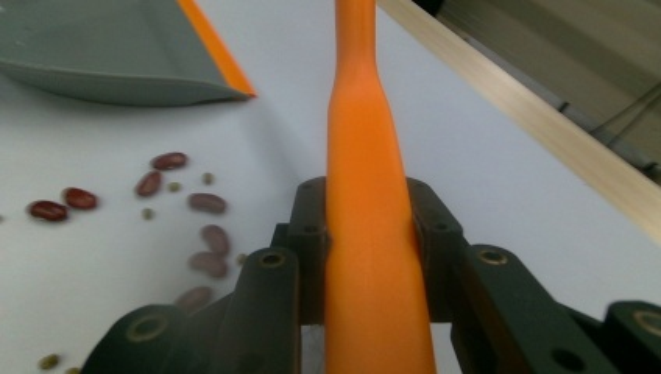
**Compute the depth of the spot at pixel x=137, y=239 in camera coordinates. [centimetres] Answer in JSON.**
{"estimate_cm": 14.2}

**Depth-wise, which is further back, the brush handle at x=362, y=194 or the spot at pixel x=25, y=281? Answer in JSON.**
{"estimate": "spot at pixel x=25, y=281"}

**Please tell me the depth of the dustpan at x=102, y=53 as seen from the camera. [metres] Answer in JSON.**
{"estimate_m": 0.211}

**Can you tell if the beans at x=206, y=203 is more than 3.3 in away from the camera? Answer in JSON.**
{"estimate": true}

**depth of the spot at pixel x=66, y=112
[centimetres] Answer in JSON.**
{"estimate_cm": 17.9}

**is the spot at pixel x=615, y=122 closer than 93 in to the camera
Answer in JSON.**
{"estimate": true}

